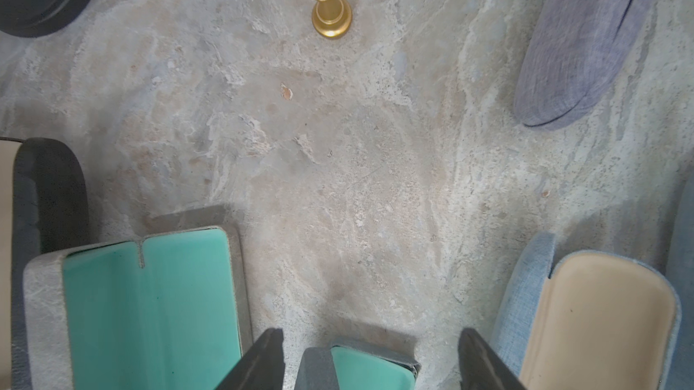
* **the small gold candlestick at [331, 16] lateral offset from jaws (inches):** 1.1 left
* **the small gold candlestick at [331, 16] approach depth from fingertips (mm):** 159
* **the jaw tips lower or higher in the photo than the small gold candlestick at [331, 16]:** lower
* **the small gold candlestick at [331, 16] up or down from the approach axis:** up
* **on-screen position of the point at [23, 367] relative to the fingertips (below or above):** below
